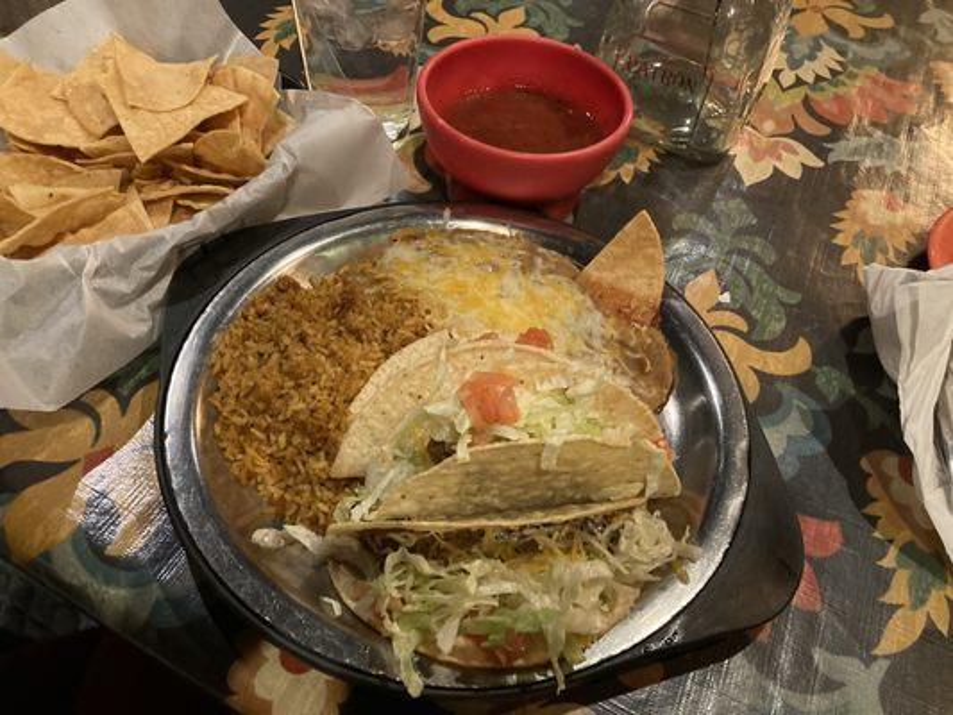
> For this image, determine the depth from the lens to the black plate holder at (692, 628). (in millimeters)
450 millimeters.
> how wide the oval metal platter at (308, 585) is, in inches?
I'd put it at 9.8 inches.
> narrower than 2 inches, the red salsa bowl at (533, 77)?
No.
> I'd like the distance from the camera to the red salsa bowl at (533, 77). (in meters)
That's 0.627 meters.
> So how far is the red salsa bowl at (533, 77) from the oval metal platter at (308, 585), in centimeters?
Roughly 31.7 centimeters.
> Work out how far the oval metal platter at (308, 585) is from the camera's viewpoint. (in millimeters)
The oval metal platter at (308, 585) sits about 458 millimeters away.
